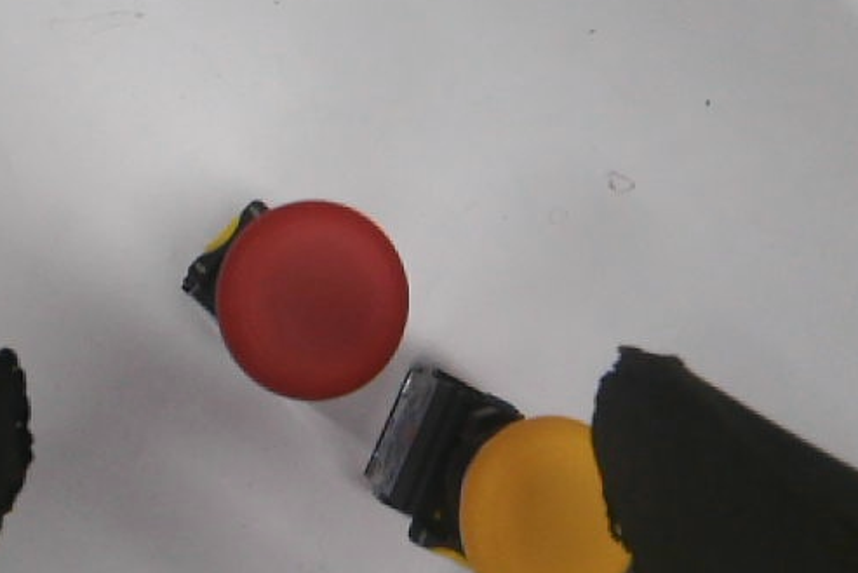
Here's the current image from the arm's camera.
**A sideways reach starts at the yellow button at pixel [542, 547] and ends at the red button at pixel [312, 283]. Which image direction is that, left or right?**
Left.

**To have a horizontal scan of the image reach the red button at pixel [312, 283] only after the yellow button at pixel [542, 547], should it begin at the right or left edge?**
Right.

